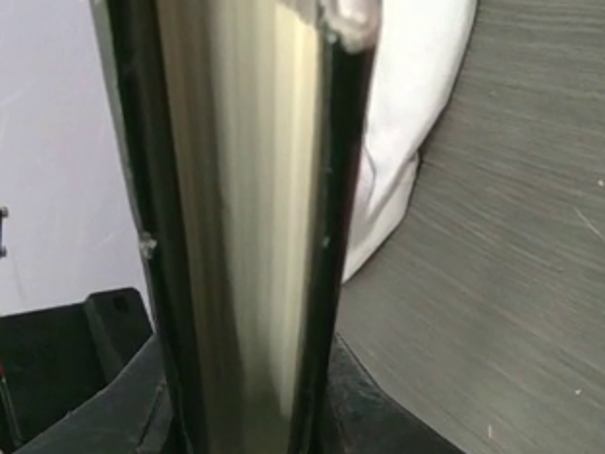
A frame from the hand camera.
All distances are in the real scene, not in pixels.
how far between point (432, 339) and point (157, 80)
~47.4 centimeters

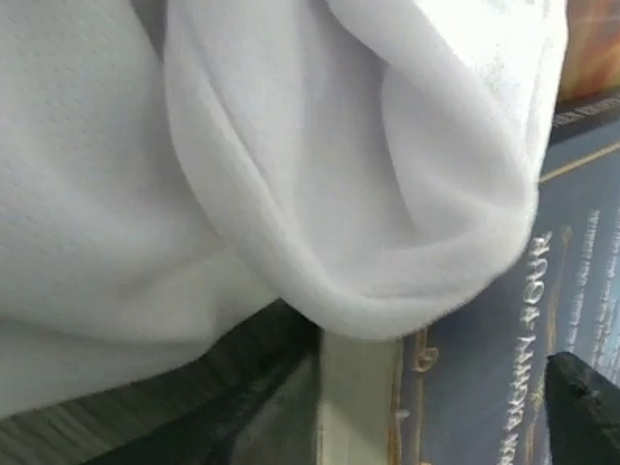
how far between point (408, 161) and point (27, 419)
~7.3 centimeters

